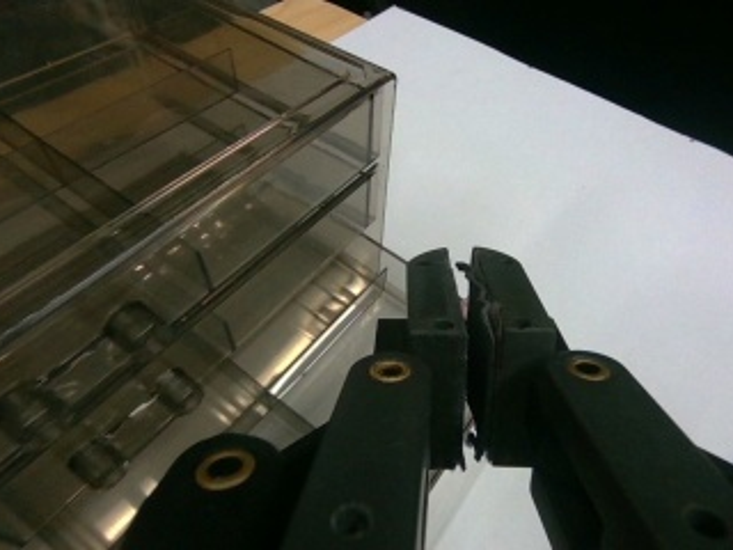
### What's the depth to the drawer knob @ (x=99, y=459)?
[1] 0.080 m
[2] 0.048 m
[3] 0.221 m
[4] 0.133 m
[4] 0.133 m

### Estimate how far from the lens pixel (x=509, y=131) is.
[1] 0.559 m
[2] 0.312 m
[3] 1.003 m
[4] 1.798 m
[2] 0.312 m

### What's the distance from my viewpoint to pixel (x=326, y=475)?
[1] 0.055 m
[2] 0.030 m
[1] 0.055 m

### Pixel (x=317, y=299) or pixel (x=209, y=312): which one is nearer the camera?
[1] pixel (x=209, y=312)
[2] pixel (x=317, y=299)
[1] pixel (x=209, y=312)

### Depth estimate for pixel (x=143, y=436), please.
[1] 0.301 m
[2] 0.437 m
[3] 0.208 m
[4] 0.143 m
[4] 0.143 m

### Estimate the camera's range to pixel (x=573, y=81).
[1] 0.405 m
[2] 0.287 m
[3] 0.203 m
[1] 0.405 m

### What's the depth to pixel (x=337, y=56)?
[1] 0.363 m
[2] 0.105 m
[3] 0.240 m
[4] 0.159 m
[4] 0.159 m

